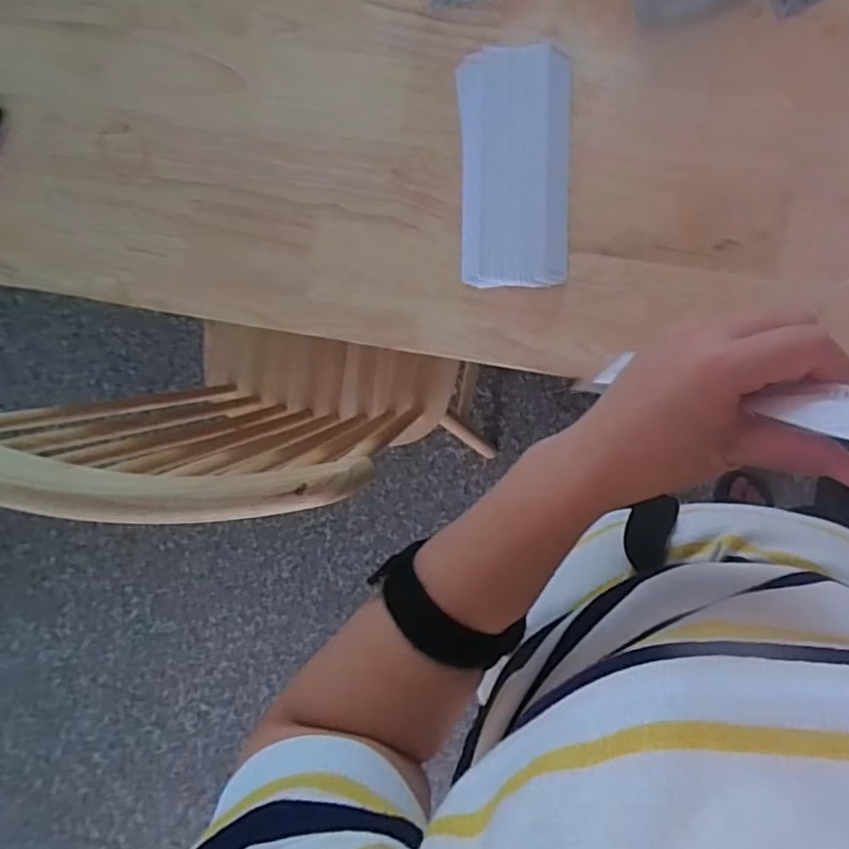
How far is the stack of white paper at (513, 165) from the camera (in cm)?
56.4
